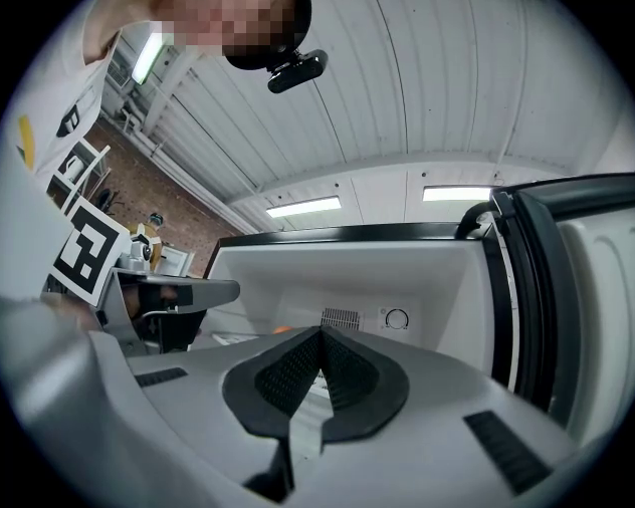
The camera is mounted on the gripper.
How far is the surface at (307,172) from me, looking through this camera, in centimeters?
188.2
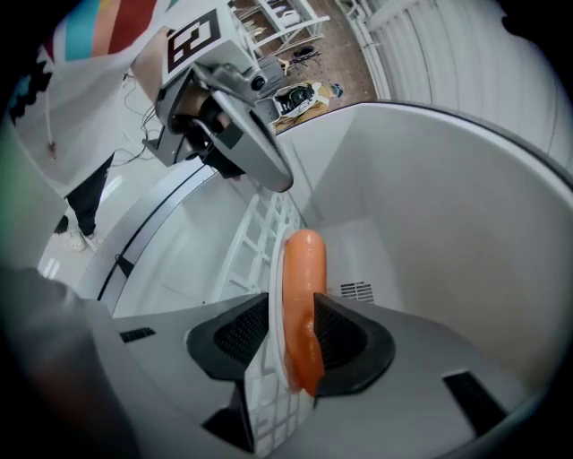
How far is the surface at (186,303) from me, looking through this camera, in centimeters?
24.4
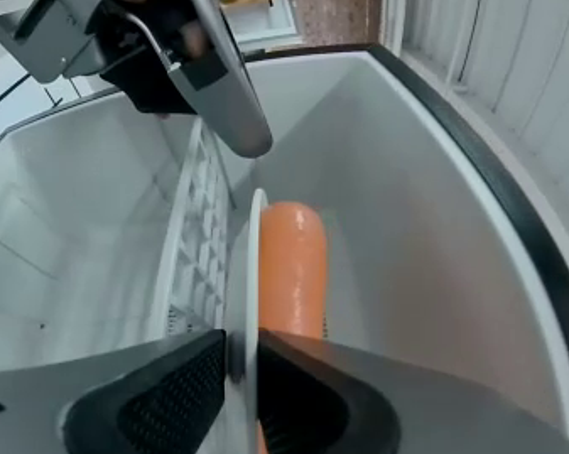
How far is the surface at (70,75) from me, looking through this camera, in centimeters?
9.7
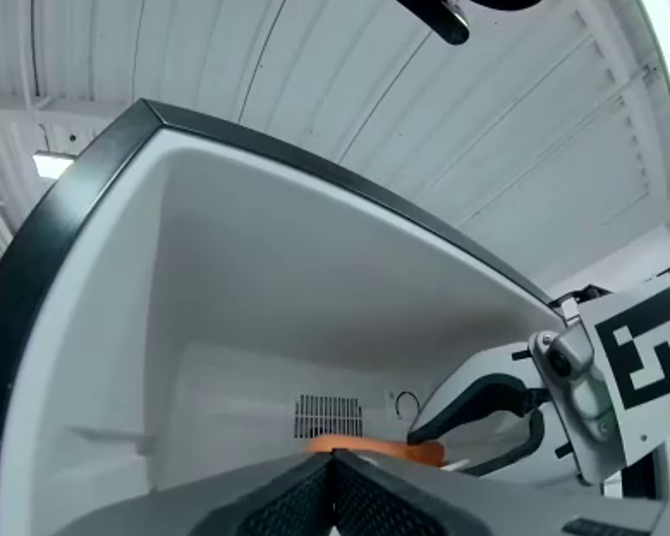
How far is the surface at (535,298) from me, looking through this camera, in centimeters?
21.3
